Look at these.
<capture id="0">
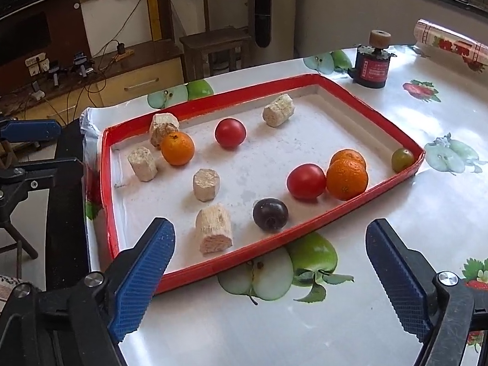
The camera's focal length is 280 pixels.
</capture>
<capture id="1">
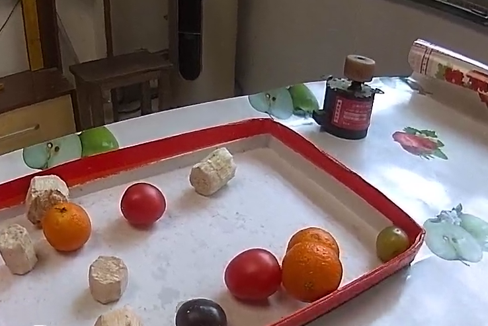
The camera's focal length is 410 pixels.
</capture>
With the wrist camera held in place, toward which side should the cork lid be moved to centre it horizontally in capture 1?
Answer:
Left
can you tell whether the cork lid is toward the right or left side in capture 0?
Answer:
Right
